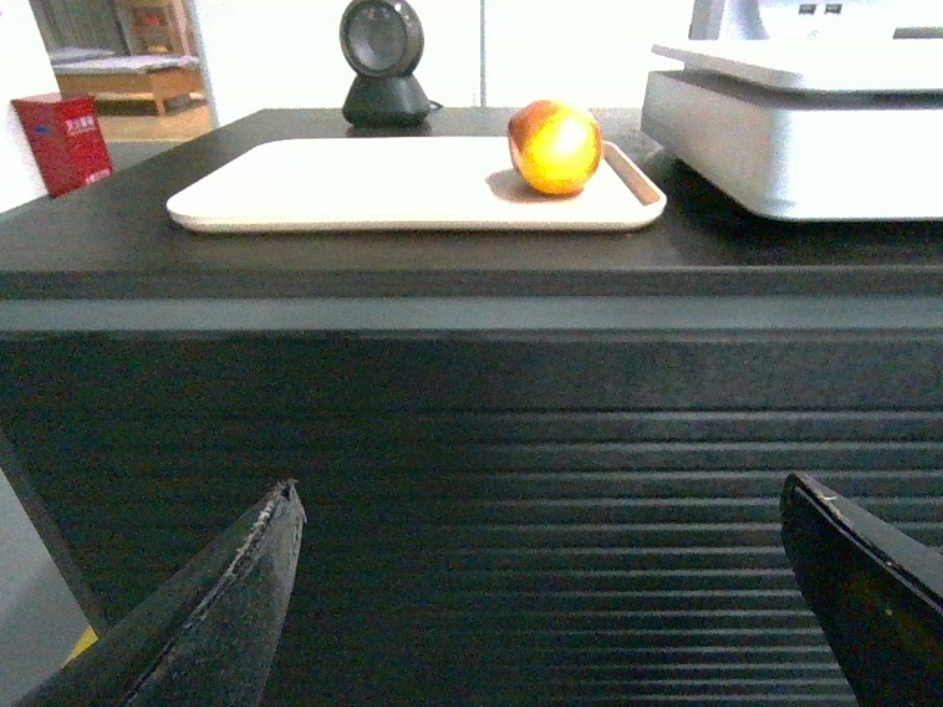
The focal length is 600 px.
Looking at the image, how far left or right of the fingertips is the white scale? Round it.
Right 15 cm
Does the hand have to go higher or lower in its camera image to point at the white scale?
Up
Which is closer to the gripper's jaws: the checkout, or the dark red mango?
The checkout
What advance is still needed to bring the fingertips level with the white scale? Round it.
Approximately 24 cm
